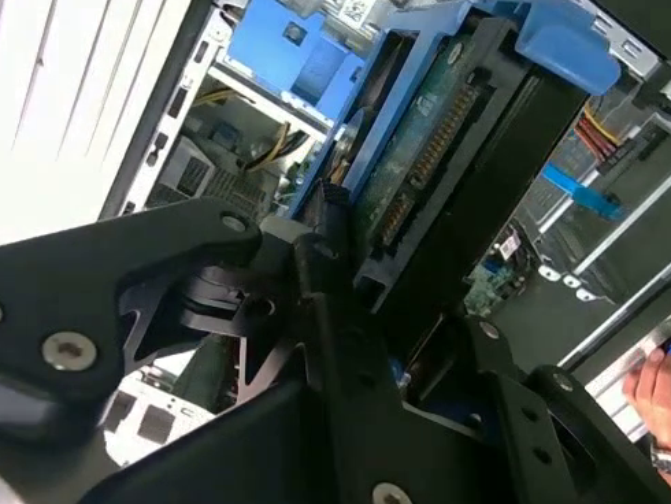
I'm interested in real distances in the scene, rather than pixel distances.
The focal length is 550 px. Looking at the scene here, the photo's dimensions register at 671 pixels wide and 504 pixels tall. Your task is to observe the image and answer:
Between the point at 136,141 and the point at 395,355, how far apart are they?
0.845ft

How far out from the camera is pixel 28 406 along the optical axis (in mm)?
62

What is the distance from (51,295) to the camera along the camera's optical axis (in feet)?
0.243

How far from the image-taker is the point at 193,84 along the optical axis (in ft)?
1.022

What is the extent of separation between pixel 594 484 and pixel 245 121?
1.434ft

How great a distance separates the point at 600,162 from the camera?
0.310 m

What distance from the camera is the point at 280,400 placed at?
80 millimetres

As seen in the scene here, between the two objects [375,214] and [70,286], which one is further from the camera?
[375,214]

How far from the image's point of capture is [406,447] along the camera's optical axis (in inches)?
2.85

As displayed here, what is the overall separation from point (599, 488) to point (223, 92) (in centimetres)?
37.2

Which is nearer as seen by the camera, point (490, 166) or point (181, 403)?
point (490, 166)

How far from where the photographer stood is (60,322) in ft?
0.231

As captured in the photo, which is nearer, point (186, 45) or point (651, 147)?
point (186, 45)

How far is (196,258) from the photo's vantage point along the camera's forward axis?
97mm

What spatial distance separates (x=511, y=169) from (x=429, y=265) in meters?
0.026

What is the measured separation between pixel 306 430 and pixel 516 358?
1.400ft

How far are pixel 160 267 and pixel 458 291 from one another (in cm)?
6.4

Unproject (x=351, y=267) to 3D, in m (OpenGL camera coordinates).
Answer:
(0.004, -0.004, -0.124)

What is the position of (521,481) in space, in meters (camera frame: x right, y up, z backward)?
(0.027, -0.033, -0.076)

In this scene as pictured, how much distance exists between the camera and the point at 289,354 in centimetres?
9.7

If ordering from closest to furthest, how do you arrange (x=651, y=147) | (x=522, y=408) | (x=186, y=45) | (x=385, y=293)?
(x=522, y=408), (x=385, y=293), (x=186, y=45), (x=651, y=147)

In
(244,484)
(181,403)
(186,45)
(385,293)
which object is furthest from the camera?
(181,403)

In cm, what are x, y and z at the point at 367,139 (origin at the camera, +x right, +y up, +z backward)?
(1.0, 3.4, -16.4)
